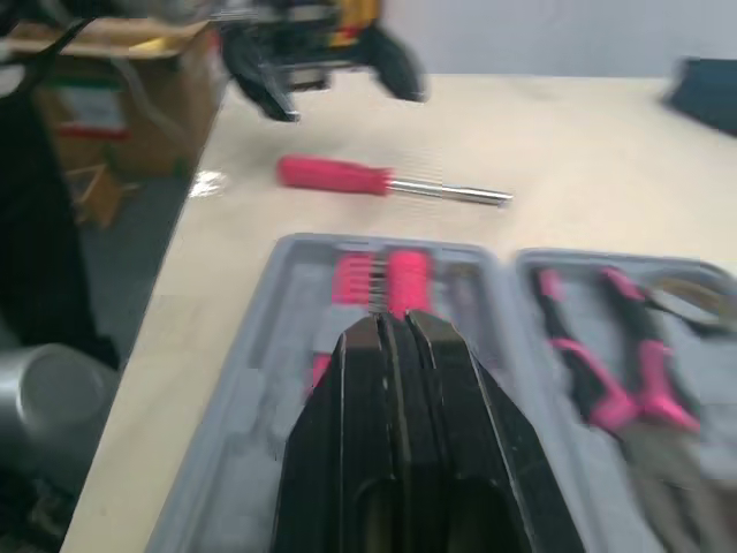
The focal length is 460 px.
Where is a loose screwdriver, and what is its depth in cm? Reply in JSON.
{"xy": [344, 177], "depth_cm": 34.4}
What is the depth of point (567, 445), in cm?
17.0
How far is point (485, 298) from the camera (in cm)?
24.4
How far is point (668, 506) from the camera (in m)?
0.159
